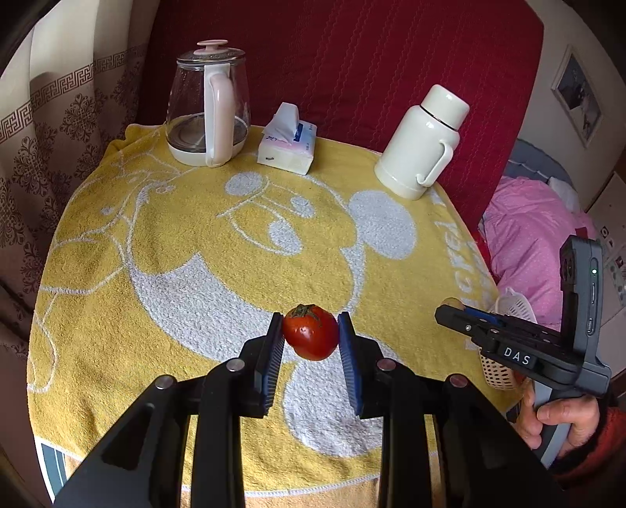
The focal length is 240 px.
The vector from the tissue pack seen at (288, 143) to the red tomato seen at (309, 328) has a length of 34 cm.
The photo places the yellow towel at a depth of 25 cm.
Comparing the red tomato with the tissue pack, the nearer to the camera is the red tomato.
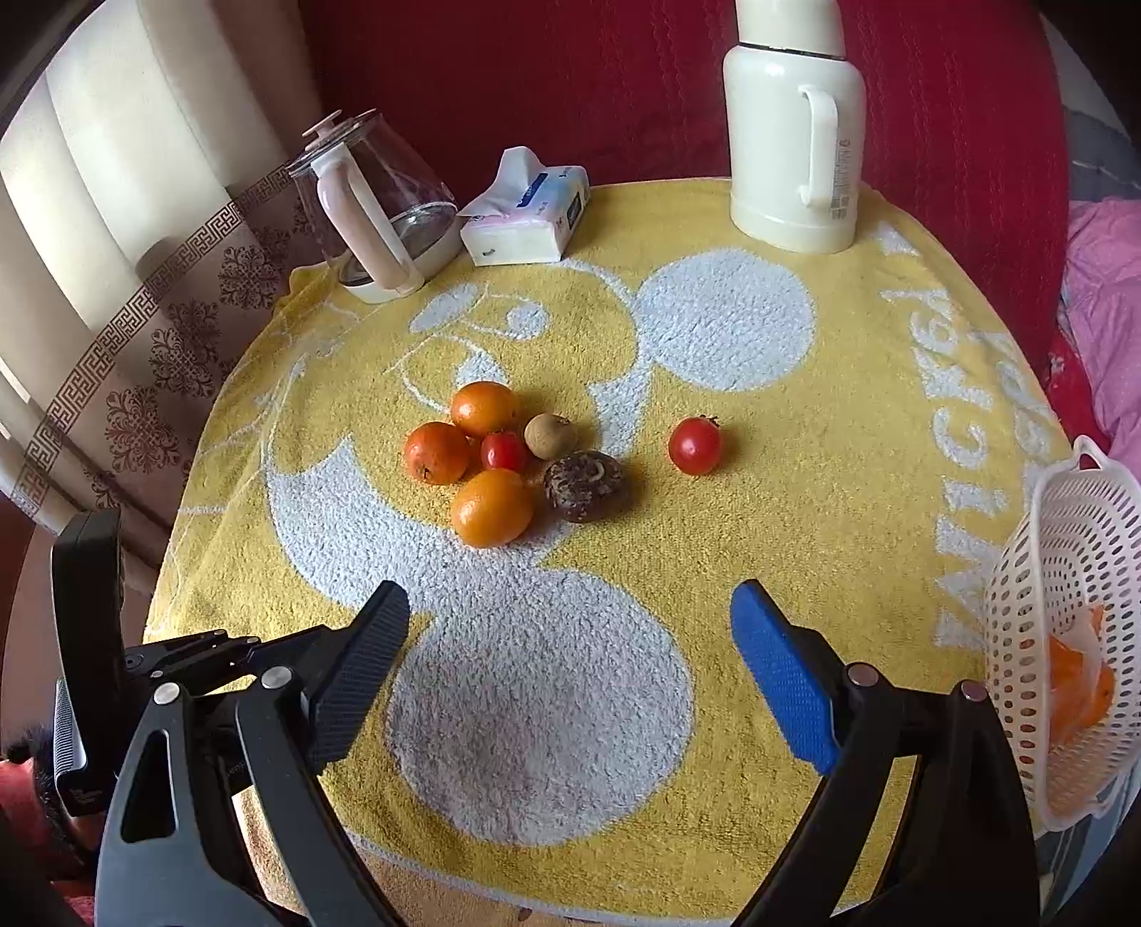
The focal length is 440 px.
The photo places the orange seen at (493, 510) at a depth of 21 cm.
